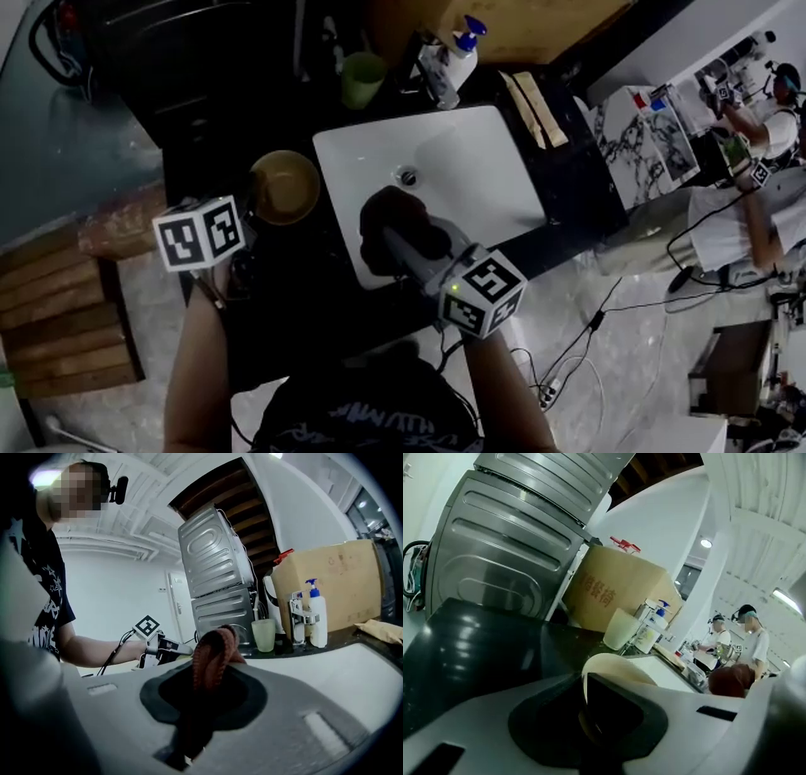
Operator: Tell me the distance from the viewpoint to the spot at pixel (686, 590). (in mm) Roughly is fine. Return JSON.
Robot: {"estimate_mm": 5065}
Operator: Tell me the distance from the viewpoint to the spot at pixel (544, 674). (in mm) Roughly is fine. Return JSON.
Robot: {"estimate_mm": 140}
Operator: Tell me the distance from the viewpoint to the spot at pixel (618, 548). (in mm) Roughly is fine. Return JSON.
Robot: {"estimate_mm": 638}
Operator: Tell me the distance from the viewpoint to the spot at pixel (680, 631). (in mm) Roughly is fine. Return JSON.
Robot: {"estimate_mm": 1599}
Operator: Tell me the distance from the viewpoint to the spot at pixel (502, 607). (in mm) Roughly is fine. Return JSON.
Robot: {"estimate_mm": 386}
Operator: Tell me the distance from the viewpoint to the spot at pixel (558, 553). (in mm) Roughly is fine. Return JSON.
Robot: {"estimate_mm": 428}
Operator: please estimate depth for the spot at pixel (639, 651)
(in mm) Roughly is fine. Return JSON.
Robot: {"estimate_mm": 453}
